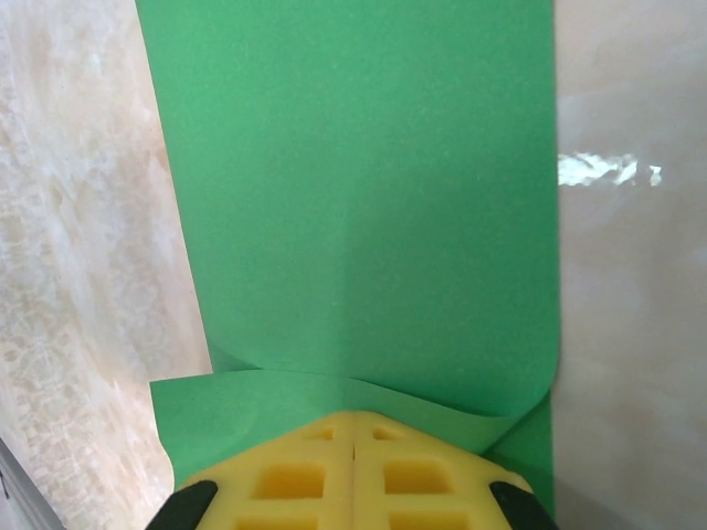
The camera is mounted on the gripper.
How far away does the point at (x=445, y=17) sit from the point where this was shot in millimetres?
62 mm from the camera.
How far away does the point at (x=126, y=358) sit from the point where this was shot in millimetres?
172 mm from the camera.
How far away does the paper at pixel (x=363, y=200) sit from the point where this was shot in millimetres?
79 mm from the camera.
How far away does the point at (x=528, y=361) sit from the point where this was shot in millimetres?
66 mm from the camera.
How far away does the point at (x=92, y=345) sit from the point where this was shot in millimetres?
196 mm from the camera.
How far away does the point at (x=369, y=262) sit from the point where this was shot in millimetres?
81 mm from the camera.
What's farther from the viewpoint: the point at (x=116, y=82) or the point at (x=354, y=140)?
The point at (x=116, y=82) is further.
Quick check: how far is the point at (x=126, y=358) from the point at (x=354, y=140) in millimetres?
I get 144 mm.
